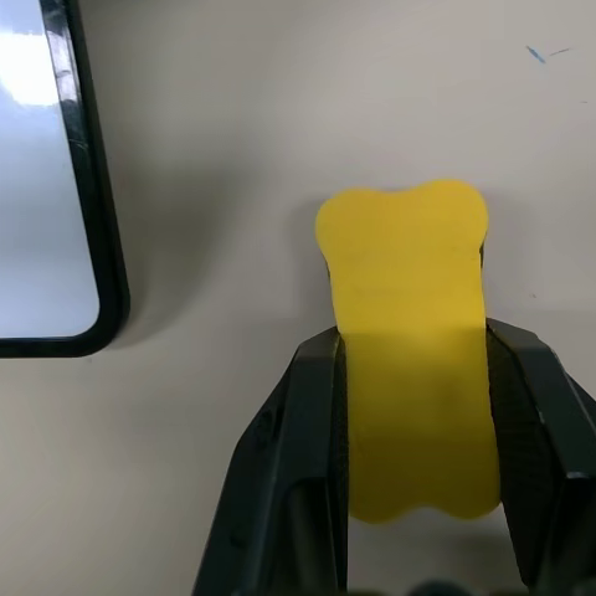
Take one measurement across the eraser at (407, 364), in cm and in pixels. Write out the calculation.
Real size ≈ 5.7 cm
Opposite edges: (400, 192), (414, 508)
Size in the image = √((414 − 400)² + (508 − 192)²) = 316 px
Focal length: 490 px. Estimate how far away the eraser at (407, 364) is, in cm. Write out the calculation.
Depth = focal length × real size ÷ size in the image = 490 × 5.7 ÷ 316 = 8.8 cm
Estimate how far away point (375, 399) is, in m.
0.087
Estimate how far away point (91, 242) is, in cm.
8.6
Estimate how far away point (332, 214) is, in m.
0.090
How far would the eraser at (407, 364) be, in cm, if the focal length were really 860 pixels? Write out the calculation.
Depth = focal length × real size ÷ size in the image = 860 × 5.7 ÷ 316 = 15.5 cm
